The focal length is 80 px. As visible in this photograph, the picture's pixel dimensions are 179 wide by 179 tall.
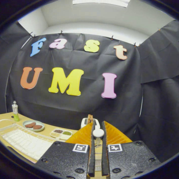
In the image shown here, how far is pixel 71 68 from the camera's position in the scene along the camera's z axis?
0.841 metres

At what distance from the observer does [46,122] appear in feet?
2.338

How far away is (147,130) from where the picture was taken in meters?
0.539

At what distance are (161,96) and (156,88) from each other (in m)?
0.128

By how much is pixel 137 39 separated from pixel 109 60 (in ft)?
3.117

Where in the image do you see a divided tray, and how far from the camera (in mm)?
[61, 133], 510 mm

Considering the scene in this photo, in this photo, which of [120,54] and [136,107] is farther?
[120,54]

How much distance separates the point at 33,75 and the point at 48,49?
1.418 feet

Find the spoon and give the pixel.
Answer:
(98, 133)

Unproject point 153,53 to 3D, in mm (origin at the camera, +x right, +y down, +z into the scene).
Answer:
(735, -514, 625)

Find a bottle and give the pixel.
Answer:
[15,110]

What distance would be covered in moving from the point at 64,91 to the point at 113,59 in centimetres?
69.6

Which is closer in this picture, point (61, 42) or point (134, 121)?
point (134, 121)

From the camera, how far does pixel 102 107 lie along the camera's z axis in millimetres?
802

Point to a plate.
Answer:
(33, 125)

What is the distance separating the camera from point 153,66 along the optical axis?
632mm

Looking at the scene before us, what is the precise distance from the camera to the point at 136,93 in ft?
2.643

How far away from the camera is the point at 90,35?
932 millimetres

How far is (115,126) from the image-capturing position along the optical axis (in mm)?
766

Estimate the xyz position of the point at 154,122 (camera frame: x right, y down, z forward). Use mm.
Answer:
(605, 359, 505)
